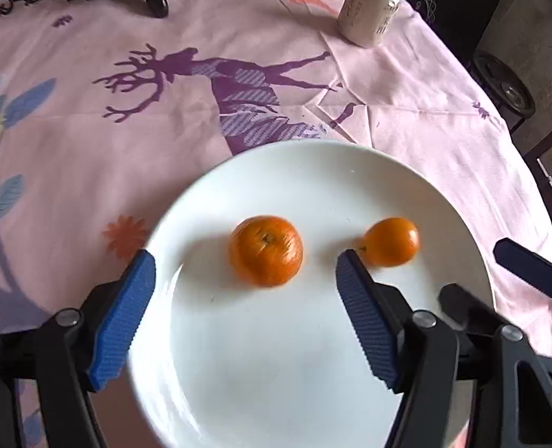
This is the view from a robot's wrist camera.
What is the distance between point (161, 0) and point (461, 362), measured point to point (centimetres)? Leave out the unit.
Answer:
40.3
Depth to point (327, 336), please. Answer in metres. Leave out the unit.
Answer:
0.207
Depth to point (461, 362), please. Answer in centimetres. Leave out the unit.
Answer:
7.3
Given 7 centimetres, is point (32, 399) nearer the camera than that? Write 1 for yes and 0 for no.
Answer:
0
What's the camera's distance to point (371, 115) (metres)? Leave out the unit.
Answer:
0.290
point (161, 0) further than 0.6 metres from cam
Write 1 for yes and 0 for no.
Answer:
0
